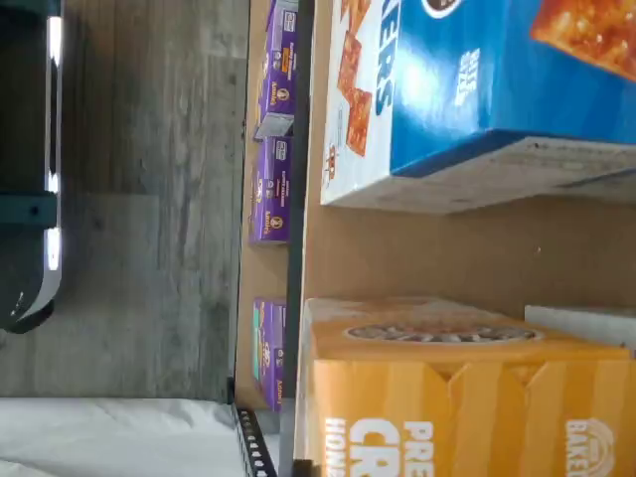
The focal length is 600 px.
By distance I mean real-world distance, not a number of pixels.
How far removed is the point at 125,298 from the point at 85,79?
371 mm

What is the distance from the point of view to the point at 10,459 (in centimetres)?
94.1

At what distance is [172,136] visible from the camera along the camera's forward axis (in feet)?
3.381

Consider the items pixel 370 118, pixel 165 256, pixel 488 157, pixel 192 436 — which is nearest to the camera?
pixel 488 157

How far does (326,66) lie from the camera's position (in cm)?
34.6

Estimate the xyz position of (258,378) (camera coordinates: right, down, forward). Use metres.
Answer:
(-0.101, 0.191, 0.892)

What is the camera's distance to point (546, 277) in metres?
0.369

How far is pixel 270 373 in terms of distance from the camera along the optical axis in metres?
0.802

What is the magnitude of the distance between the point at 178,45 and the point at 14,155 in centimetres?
44.2

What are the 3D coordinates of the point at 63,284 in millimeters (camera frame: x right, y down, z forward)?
(-433, 58, 991)

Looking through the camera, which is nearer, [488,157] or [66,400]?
[488,157]

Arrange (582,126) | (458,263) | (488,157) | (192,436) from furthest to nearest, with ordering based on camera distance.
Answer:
(192,436) → (458,263) → (488,157) → (582,126)

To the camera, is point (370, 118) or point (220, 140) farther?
point (220, 140)

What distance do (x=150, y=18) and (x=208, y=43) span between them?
0.335ft

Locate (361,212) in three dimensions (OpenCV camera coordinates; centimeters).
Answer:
(2.0, -2.2, 34.8)

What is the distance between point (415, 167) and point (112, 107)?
0.927 m

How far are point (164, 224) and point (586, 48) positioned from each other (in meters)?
0.949

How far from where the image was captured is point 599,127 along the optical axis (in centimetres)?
13.8

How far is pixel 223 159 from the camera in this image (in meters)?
1.047

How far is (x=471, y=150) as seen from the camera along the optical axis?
0.162 m

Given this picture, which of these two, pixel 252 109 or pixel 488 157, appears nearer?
pixel 488 157

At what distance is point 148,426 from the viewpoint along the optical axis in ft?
3.098

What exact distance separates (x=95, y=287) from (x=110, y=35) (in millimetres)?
423
